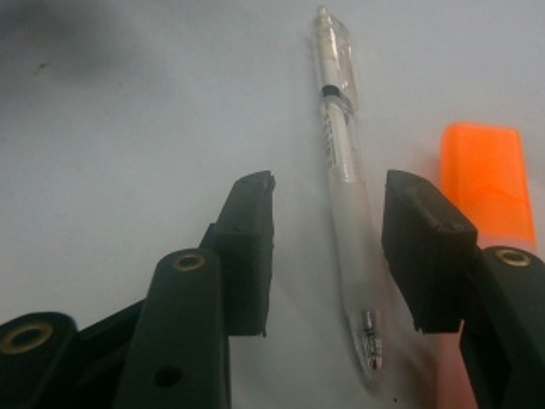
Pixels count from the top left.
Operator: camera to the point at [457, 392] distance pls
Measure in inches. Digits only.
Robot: 2.9
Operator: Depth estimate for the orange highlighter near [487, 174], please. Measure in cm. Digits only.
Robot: 10.3
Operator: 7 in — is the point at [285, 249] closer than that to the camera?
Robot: Yes
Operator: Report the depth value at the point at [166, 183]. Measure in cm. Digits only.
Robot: 12.9
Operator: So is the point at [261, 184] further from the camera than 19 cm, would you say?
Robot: No
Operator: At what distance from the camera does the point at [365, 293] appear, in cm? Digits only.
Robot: 10.0
